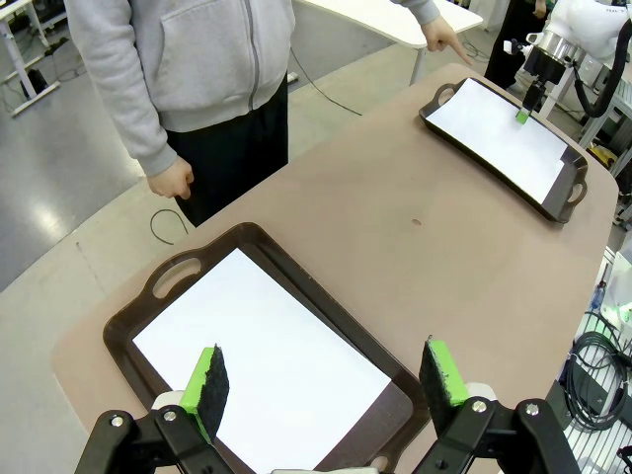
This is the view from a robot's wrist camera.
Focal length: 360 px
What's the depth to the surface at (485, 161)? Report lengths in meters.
0.642 m
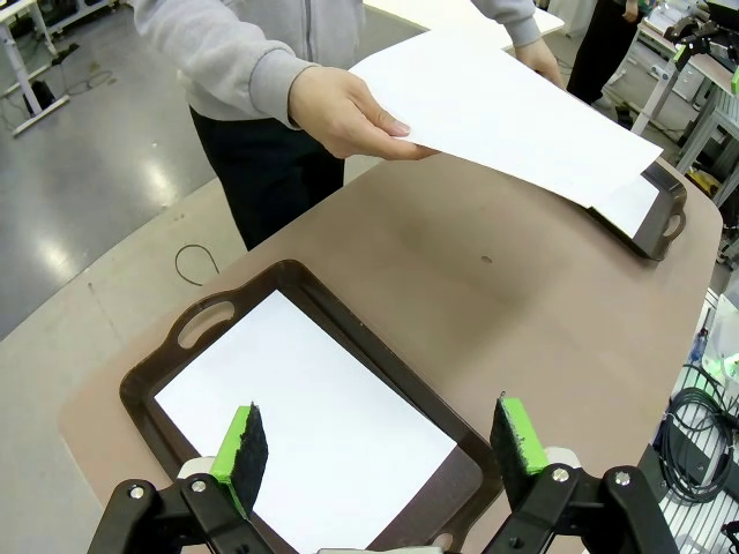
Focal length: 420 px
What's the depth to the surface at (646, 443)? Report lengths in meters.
0.455 m
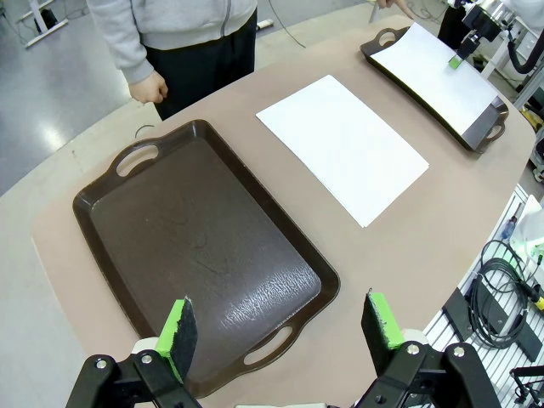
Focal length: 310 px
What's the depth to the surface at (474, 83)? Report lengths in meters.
0.679 m
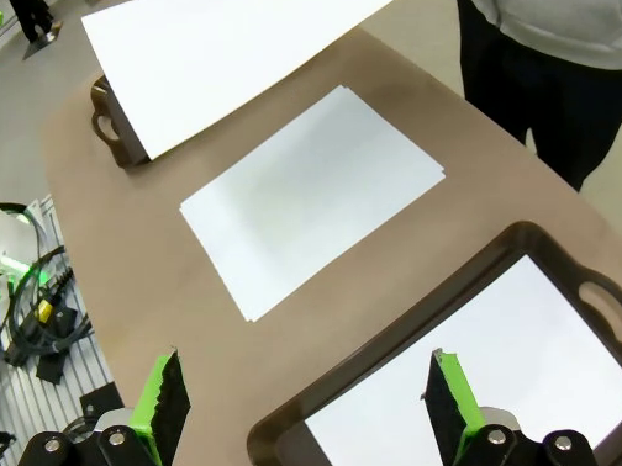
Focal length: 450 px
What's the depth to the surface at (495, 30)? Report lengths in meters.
0.613 m
